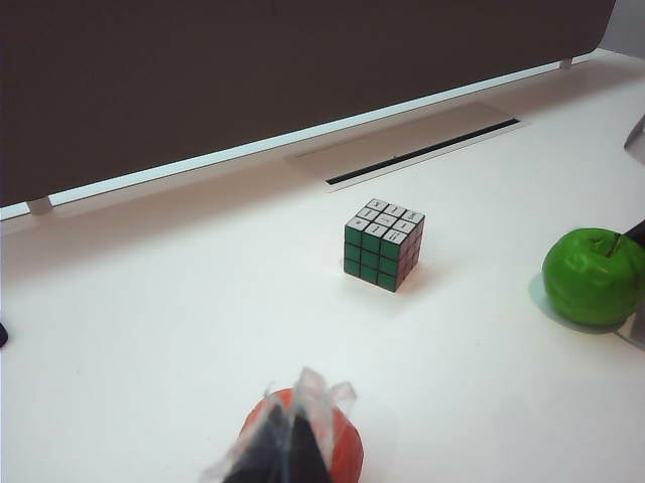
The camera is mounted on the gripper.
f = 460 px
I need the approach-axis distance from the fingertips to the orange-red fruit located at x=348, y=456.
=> Around 9.8 centimetres
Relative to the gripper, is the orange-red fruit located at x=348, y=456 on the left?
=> Nope
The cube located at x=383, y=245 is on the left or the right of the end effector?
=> Right
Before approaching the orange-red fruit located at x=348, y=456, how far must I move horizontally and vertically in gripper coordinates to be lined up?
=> Right 1.8 centimetres, down 14.3 centimetres
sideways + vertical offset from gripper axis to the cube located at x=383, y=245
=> Right 5.3 centimetres, down 12.0 centimetres
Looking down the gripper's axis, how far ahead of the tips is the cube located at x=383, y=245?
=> Around 29.1 centimetres
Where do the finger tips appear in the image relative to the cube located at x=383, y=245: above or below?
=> Below
